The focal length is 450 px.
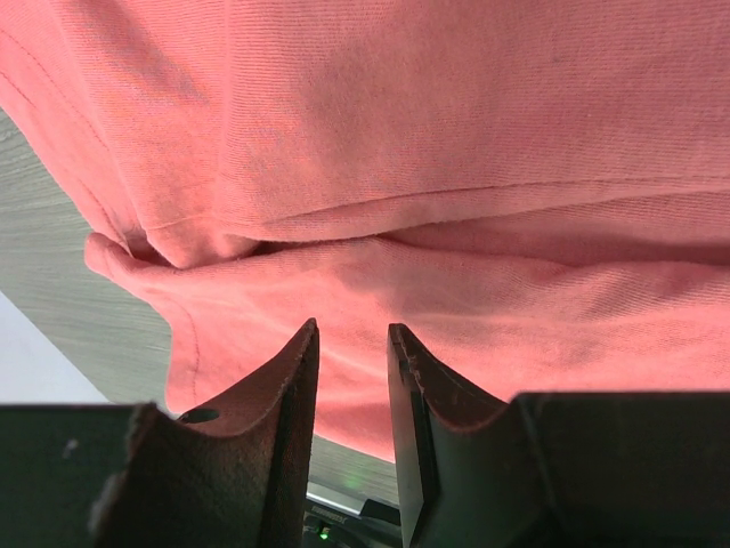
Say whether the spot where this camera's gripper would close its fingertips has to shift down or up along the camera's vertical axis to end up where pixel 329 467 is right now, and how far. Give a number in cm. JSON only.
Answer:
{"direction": "down", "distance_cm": 11.1}

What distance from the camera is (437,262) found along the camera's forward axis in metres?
0.130

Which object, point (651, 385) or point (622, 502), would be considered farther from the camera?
point (651, 385)

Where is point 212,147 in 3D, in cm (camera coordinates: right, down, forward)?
(-4.8, -4.0, 14.0)

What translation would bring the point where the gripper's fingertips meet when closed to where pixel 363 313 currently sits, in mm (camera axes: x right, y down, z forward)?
(2, -5, 17)

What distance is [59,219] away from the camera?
0.245 meters

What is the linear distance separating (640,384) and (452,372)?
0.069 meters

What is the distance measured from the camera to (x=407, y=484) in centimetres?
8.9

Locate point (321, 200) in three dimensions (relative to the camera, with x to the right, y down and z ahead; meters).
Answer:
(-0.013, -0.022, 0.129)

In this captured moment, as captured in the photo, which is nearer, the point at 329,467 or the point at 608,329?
the point at 608,329

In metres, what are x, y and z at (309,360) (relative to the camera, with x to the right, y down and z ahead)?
(-0.015, 0.022, 0.116)

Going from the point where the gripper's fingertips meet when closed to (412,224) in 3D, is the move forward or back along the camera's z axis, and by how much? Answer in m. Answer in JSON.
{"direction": "back", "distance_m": 0.025}

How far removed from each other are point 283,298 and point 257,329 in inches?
1.57

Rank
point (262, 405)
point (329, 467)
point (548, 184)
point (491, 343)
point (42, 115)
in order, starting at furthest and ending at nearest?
point (329, 467)
point (42, 115)
point (491, 343)
point (548, 184)
point (262, 405)

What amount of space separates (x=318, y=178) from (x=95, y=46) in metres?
0.074

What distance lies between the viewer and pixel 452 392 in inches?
3.40

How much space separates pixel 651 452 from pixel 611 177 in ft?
0.254

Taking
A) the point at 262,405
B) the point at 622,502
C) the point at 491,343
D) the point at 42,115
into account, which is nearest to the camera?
the point at 622,502

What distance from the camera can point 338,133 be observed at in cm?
11.6

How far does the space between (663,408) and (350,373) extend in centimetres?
17.4

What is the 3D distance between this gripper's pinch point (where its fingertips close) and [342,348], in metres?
0.038

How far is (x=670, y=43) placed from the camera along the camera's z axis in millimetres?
76

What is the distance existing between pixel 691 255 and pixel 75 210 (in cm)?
25.9

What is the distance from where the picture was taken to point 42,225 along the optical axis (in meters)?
0.260

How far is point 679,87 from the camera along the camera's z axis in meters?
0.079

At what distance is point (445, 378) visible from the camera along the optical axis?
9.4 centimetres

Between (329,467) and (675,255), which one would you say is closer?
(675,255)
